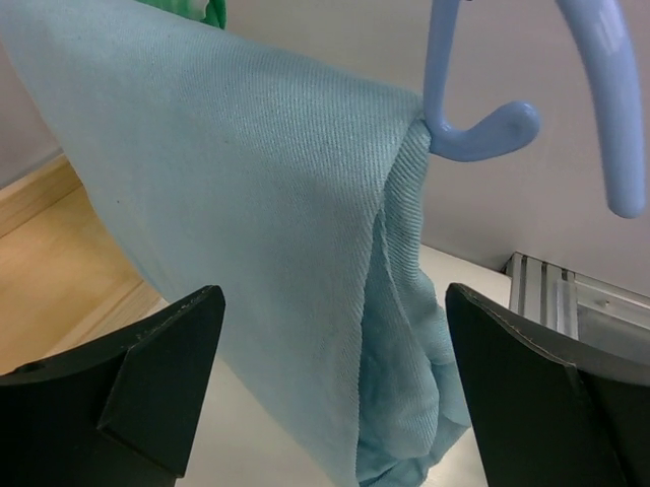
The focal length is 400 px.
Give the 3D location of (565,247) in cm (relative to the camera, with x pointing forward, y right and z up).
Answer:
(55.9, 33.4, -0.4)

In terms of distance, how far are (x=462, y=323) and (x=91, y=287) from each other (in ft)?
1.518

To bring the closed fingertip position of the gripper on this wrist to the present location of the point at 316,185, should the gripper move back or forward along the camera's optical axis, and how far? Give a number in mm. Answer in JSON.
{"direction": "back", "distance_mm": 22}

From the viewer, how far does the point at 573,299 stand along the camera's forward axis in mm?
549

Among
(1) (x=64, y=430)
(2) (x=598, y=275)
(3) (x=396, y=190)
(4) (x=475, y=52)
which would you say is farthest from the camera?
(2) (x=598, y=275)

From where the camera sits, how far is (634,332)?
0.535 metres

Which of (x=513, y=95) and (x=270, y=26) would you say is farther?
(x=270, y=26)

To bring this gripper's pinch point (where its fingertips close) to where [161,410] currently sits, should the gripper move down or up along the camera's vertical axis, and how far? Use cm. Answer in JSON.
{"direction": "down", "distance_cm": 2.3}

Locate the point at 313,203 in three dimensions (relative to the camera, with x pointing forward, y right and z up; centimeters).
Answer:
(13.1, -0.6, 1.3)

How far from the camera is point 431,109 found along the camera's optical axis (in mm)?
110

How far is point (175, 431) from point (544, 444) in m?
0.091

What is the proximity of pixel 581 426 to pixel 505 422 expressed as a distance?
0.034m

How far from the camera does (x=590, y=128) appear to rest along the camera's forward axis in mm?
434

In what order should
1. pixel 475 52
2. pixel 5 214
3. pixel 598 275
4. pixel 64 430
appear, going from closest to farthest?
pixel 64 430, pixel 475 52, pixel 5 214, pixel 598 275

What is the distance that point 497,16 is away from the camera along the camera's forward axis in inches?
15.85

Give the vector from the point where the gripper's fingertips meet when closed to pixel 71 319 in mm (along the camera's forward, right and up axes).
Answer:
(283, -286, -63)

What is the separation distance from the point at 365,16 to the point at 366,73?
0.065 meters

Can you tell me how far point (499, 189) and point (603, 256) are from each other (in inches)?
6.82

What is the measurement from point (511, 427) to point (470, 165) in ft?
1.568

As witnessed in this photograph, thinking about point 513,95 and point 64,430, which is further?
point 513,95

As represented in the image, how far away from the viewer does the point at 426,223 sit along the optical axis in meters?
0.609

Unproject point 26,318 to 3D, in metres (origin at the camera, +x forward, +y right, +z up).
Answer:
(0.427, -0.330, -0.080)

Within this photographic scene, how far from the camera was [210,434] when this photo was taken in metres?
0.380

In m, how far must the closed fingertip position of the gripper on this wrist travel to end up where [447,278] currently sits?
0.432

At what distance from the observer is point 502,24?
1.331 feet

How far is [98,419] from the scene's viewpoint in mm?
74
